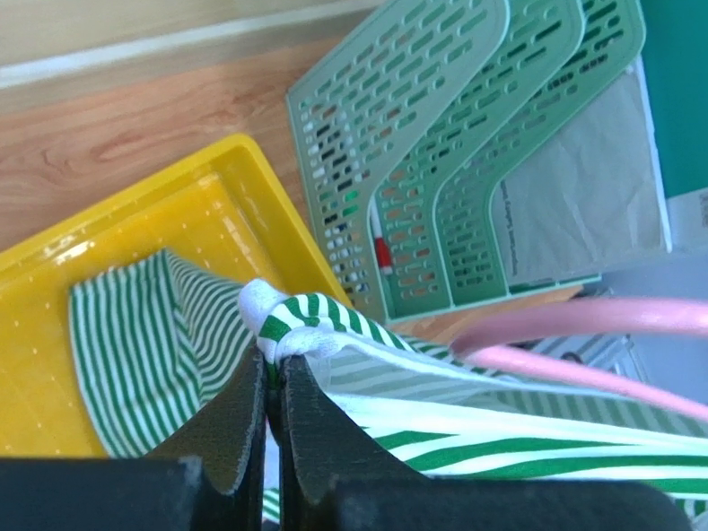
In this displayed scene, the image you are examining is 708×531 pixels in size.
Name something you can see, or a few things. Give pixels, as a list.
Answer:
- pink hanger (664, 319)

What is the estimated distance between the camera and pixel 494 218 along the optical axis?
641mm

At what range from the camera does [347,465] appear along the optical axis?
7.7 cm

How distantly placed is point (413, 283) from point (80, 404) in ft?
1.098

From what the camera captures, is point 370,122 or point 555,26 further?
point 370,122

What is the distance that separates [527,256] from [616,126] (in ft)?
0.480

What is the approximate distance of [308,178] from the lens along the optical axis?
1.970ft

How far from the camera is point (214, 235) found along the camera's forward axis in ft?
1.756

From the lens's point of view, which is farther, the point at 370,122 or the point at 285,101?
the point at 285,101

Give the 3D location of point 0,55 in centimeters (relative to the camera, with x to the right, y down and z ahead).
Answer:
(-29.4, -17.6, 45.1)

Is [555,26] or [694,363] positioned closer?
[555,26]

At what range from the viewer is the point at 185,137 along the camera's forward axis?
1.773ft

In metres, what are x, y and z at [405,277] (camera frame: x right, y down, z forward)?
(0.049, 0.013, 0.607)

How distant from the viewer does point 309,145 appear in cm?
59.6

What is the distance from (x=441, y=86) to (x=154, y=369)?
31.5 centimetres

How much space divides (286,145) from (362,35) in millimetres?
145

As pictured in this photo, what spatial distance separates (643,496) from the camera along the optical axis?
3.6 centimetres

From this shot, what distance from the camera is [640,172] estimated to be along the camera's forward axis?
0.495 metres
